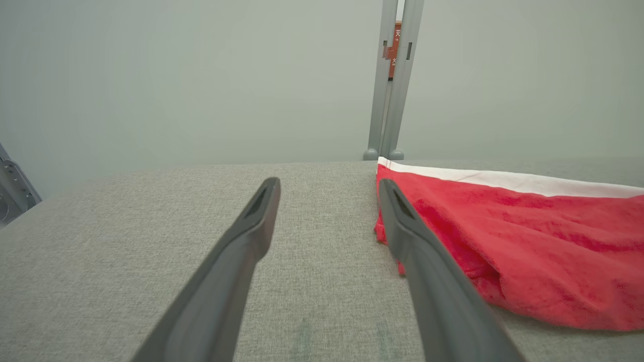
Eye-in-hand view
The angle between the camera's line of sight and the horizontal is 33°.
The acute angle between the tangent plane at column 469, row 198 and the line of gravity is 79°.
